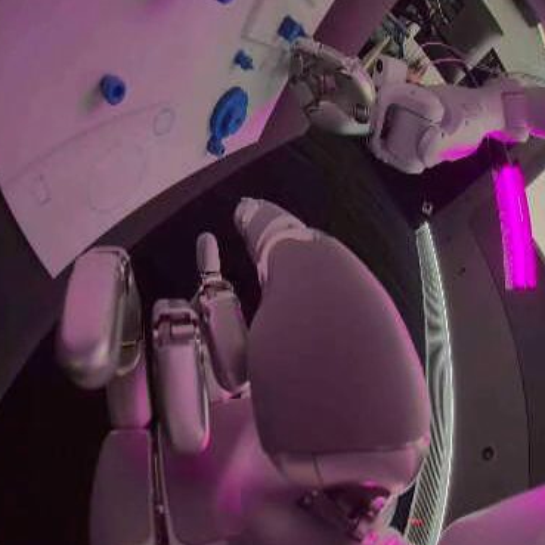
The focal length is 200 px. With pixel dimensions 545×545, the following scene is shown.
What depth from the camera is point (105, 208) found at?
15.0 cm

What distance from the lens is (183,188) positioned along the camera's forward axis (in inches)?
11.31

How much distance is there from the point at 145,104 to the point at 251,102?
0.19 meters

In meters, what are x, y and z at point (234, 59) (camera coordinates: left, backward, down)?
(0.038, -0.163, -0.182)

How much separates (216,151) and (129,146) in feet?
0.43

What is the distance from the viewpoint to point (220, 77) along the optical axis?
6.65 inches

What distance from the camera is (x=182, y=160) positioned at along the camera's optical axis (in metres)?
0.22

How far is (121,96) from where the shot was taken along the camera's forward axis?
0.256ft

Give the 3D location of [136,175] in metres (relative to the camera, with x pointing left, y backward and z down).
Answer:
(0.137, -0.164, -0.081)

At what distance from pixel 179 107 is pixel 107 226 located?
12.6 centimetres

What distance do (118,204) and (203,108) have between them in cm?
12.4

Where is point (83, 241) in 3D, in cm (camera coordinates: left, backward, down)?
(18.8, -14.2, -2.7)

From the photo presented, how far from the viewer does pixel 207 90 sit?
0.555 ft

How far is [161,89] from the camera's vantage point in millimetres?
121

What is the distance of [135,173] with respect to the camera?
0.16 m

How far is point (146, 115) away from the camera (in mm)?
128

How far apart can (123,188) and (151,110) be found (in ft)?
0.23
